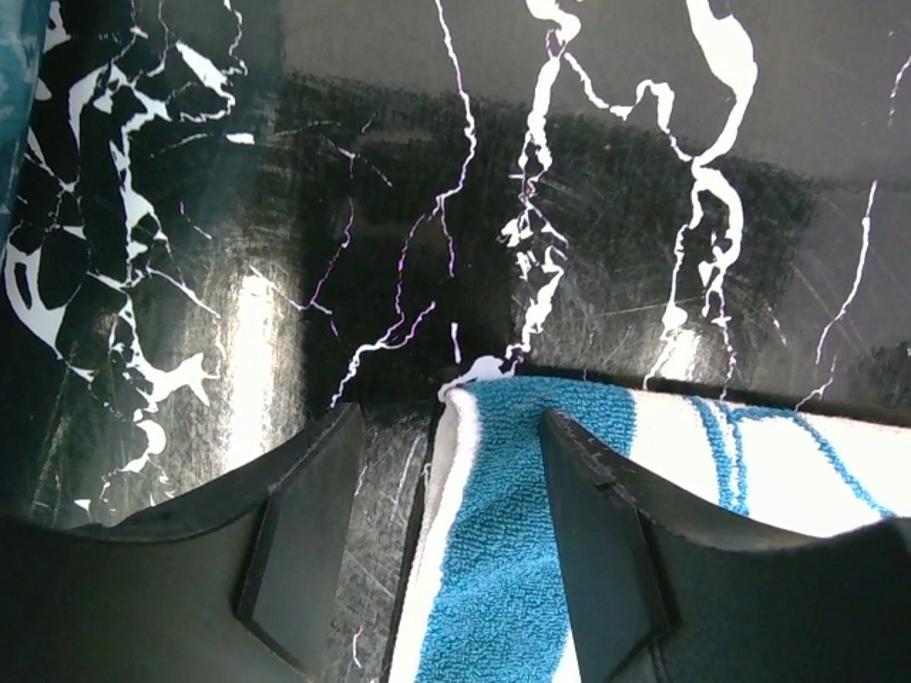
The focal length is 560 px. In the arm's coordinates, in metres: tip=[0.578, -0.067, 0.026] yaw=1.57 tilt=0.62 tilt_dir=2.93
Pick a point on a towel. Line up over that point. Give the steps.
Towel: pixel (486, 618)
Going straight down, the gripper lands at: (450, 418)
Offset right in the image ≈ 0.011 m
Offset up in the image ≈ -0.063 m
Image right, in the arm's axes = (cos(yaw), sin(yaw)) = (cos(1.57), sin(1.57)) = (0.001, 1.000)
Image up, in the arm's axes = (-sin(yaw), cos(yaw)) = (-1.000, 0.001)
Move = offset right · image right + offset up · image up = 0.011 · (0.001, 1.000) + (-0.063) · (-1.000, 0.001) = (0.063, 0.011) m
Target = tip + move = (0.578, -0.067) + (0.063, 0.011) = (0.641, -0.056) m
Distance to move = √(0.063² + 0.011²) = 0.064 m
Already lined up (within 0.02 m)? 0.064 ≥ 0.02, so no
